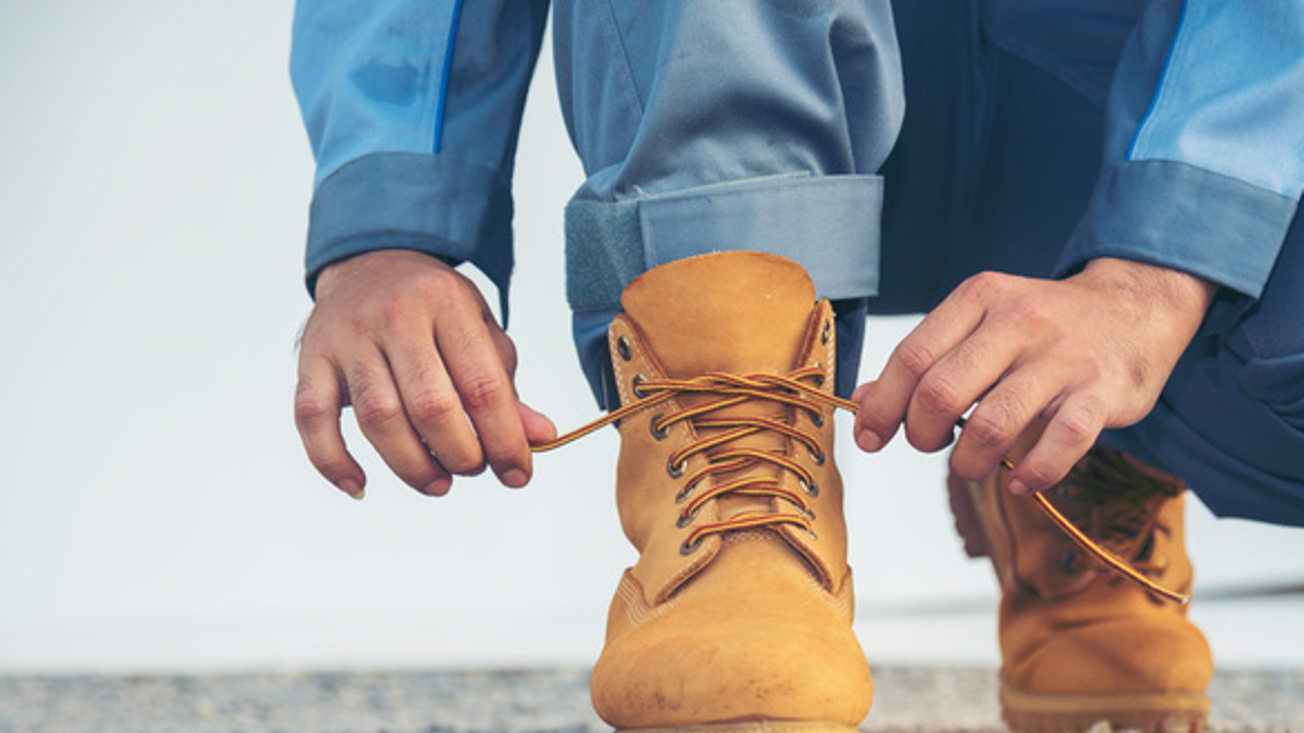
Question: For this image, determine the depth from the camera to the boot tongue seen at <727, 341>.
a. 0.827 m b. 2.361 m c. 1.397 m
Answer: a.

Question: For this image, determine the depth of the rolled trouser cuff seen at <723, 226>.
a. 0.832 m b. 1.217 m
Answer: a.

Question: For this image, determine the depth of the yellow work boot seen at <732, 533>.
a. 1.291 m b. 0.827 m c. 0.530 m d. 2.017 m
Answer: b.

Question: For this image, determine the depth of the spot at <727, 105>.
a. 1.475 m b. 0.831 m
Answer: b.

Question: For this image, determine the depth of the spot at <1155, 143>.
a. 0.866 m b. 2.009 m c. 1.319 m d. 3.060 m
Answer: a.

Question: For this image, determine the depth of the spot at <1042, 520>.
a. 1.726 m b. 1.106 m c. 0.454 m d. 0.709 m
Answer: b.

